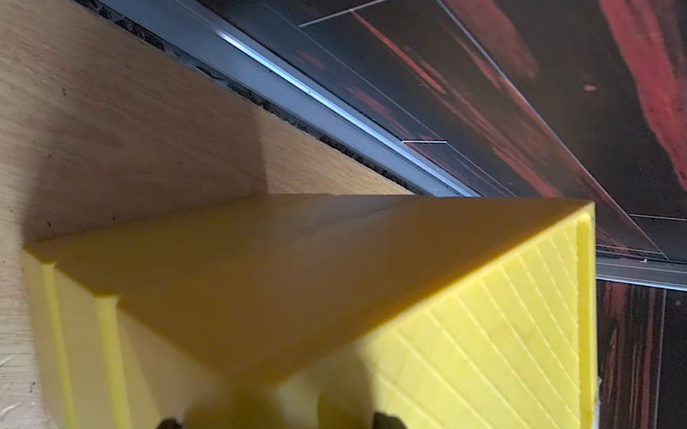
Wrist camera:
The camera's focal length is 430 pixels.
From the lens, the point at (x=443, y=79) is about 34.9 cm away.
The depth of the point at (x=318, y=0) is 28.3 cm.
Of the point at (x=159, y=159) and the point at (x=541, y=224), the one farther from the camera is the point at (x=159, y=159).
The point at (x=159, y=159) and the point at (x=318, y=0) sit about 14.9 cm from each other.
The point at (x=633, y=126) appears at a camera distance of 36.1 cm.
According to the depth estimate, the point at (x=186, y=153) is 30.0 cm from the camera.
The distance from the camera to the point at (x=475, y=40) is 29.2 cm.
